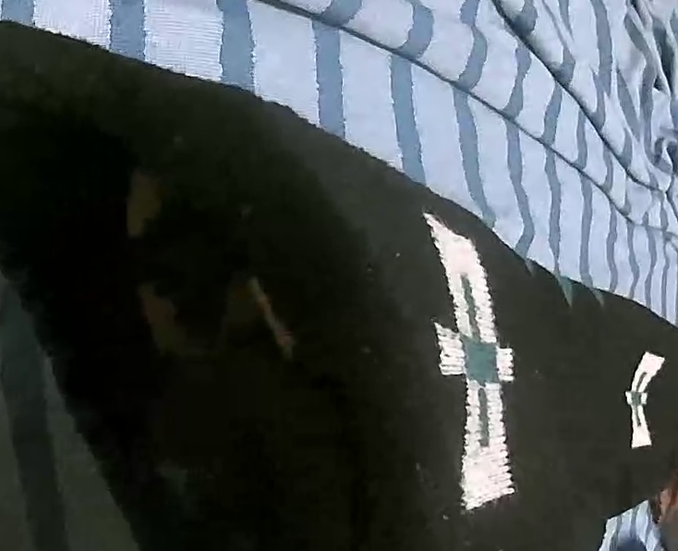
[request] Which is at a greater distance from the camera, the surface at x=380, y=34 or the surface at x=124, y=18?
A. the surface at x=380, y=34
B. the surface at x=124, y=18
[reply] A
[request] What margin of depth does the surface at x=251, y=77 have over the surface at x=114, y=534?
A. 3.6 centimeters
B. 1.6 centimeters
[reply] A
[request] What's the depth to the surface at x=9, y=542?
A. 6.7 centimeters
B. 1.4 centimeters
C. 14.7 centimeters
D. 3.1 centimeters
[reply] C
[request] Compared to the surface at x=385, y=23, how much farther from the lens is the surface at x=631, y=217?
A. 30.5 centimeters
B. 16.5 centimeters
[reply] B
